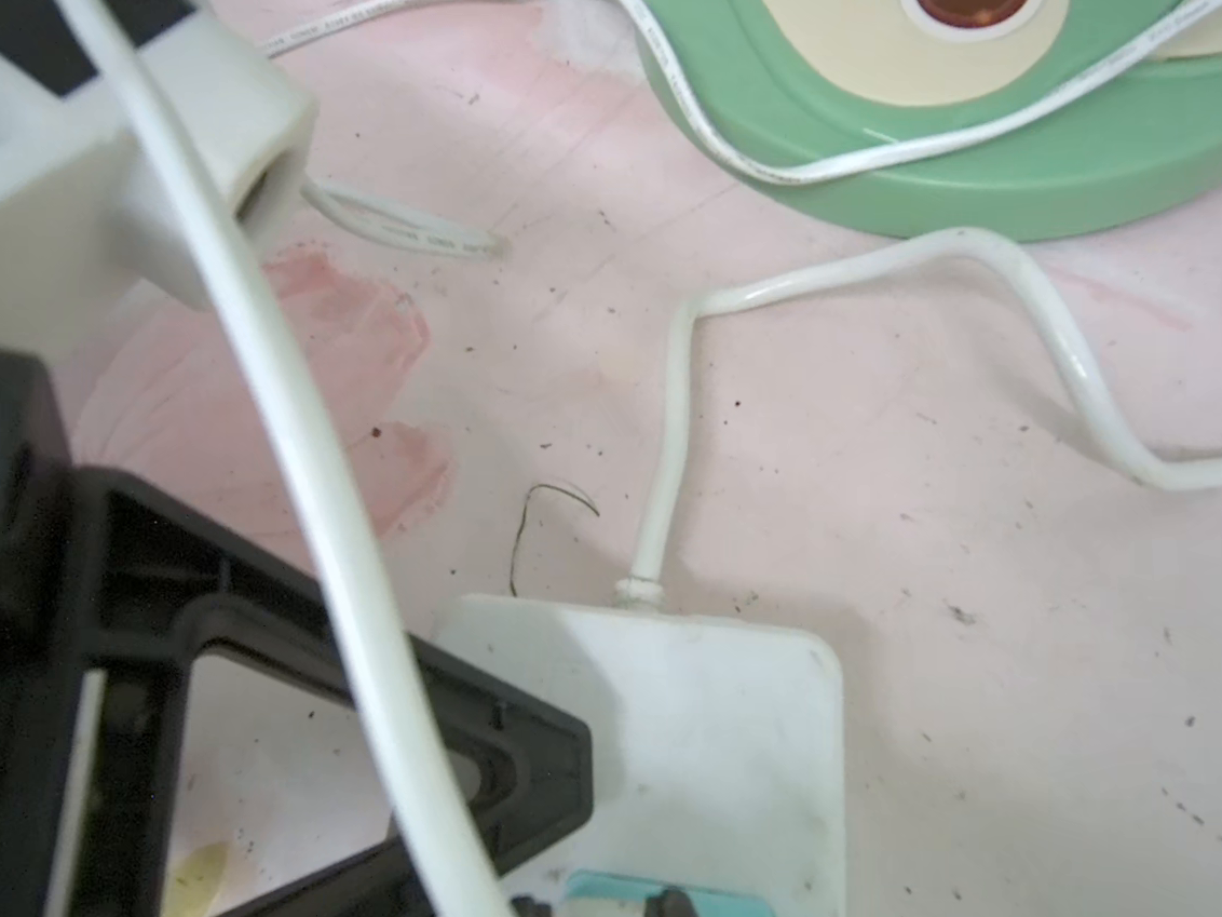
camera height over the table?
16 centimetres
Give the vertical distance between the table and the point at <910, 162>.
2 centimetres
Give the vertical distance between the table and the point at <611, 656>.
2 centimetres
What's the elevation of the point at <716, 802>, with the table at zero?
2 centimetres
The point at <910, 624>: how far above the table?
0 centimetres
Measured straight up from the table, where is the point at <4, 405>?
11 centimetres
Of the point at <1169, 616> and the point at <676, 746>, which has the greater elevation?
The point at <676, 746>
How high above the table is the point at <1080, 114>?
3 centimetres
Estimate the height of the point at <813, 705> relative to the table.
2 centimetres
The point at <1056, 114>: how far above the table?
3 centimetres
